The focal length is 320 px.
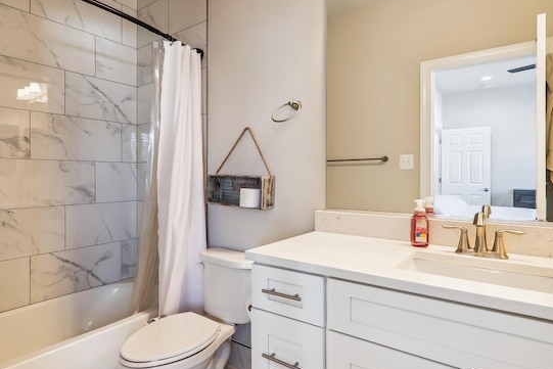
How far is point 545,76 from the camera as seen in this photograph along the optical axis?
113 centimetres

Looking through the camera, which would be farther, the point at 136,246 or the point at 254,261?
the point at 136,246

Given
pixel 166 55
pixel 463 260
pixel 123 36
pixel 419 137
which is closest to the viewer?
pixel 463 260

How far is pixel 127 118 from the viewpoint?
7.77 feet

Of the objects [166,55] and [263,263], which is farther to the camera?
[166,55]

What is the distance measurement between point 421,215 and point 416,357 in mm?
566

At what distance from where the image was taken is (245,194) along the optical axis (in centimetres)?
169

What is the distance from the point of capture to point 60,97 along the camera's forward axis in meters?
1.96

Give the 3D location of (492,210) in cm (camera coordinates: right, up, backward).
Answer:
(79, -9, -121)

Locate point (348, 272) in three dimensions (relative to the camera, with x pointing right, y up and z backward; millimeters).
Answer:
(204, -253, -933)

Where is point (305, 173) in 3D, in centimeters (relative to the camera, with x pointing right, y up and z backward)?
(14, 6, -161)

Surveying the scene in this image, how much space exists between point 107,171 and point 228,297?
136 centimetres

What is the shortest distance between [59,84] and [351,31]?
1.80 metres

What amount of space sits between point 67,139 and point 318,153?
5.39 feet

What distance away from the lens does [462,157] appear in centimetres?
125

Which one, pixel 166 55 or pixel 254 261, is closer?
pixel 254 261

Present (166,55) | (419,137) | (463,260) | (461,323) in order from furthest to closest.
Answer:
(166,55) → (419,137) → (463,260) → (461,323)

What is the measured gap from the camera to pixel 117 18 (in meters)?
2.26

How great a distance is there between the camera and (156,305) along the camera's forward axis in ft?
6.11

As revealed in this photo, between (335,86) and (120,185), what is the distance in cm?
173

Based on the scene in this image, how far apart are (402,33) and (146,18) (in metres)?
1.94

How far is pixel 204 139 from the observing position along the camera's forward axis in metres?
2.00

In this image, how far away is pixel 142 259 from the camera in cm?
181
